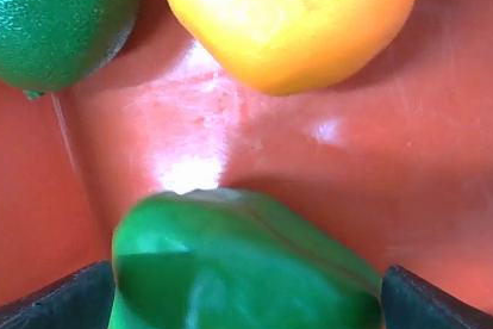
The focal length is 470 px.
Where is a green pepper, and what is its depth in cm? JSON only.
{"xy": [244, 309], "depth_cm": 13.2}
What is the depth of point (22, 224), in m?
0.189
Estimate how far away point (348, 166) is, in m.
0.184
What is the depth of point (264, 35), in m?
0.123
